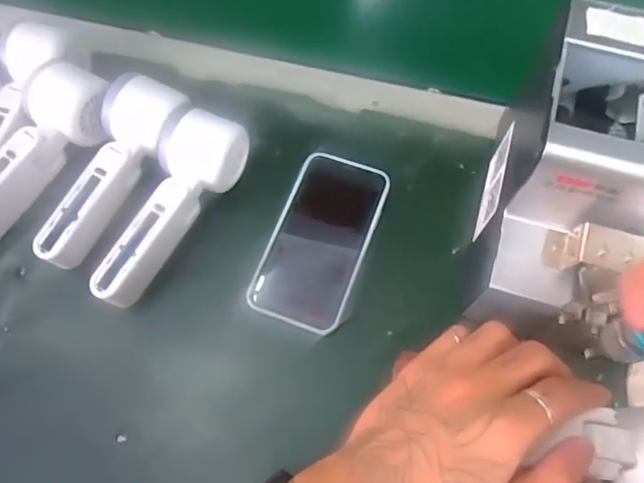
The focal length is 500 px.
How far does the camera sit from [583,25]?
0.298 metres

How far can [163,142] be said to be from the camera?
0.385 m

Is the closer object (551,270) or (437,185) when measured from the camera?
(551,270)

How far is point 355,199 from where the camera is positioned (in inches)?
16.00

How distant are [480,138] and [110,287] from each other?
12.47 inches

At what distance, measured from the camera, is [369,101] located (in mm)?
454

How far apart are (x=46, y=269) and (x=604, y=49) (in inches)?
16.45

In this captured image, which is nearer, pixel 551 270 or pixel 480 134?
pixel 551 270

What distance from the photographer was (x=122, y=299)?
1.203ft

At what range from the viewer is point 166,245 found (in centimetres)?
38.3

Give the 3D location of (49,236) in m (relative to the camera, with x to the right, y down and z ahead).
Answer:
(-0.198, -0.004, 0.366)

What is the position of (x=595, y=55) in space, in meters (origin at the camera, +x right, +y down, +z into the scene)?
(0.163, -0.111, 0.300)

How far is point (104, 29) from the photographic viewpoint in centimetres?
45.8

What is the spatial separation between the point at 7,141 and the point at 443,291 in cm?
36.0

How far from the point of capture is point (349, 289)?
38.3cm

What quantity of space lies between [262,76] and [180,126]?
0.411 ft

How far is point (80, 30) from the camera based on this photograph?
17.49 inches

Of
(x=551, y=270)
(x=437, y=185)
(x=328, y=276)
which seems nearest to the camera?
(x=551, y=270)

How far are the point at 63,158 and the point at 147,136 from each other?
0.248ft

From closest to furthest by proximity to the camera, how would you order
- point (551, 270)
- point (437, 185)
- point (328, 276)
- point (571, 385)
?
point (571, 385)
point (551, 270)
point (328, 276)
point (437, 185)

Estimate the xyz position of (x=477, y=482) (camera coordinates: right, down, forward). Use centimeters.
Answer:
(7.7, 11.9, 24.8)

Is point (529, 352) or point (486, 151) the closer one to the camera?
point (529, 352)
